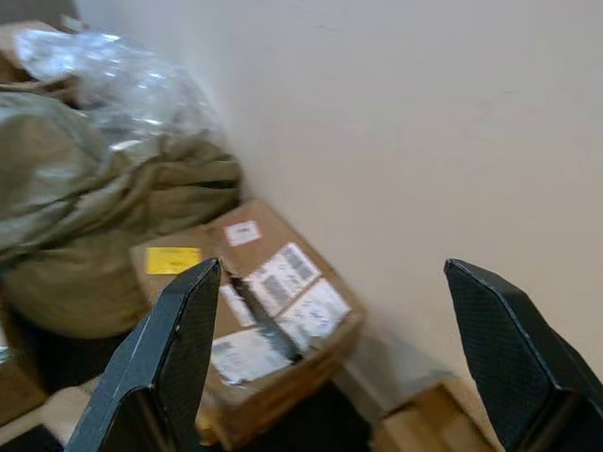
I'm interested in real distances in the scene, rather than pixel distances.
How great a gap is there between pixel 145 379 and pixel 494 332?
2.87 inches

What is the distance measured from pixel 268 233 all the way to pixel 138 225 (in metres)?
0.268

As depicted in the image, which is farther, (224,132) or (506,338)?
(224,132)

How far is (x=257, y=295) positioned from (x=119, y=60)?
0.730 metres

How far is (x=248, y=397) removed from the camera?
22.47 inches

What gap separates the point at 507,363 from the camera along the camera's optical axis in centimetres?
8.0

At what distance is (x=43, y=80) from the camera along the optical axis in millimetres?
954

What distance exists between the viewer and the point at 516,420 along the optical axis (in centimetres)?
7.6

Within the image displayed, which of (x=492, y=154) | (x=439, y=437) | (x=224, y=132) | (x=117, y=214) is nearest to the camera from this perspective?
(x=492, y=154)

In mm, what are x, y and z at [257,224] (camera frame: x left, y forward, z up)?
(94, 829, -7)

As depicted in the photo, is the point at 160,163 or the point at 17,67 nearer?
the point at 160,163

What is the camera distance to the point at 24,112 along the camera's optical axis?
769mm

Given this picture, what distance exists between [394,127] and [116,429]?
497 millimetres

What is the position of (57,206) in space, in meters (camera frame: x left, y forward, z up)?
(0.458, 0.715, 0.028)

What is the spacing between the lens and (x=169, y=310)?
81 millimetres

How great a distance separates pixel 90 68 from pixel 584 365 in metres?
1.164

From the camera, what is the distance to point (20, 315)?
2.764 ft

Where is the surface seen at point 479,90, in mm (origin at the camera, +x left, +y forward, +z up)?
(-190, 404, 139)

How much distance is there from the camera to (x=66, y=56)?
1017 mm

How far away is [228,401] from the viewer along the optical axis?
0.563 metres

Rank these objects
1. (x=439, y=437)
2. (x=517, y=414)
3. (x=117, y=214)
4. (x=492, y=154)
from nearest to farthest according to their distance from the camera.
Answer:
(x=517, y=414) < (x=492, y=154) < (x=439, y=437) < (x=117, y=214)

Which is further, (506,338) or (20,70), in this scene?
(20,70)

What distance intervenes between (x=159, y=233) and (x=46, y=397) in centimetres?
43.8
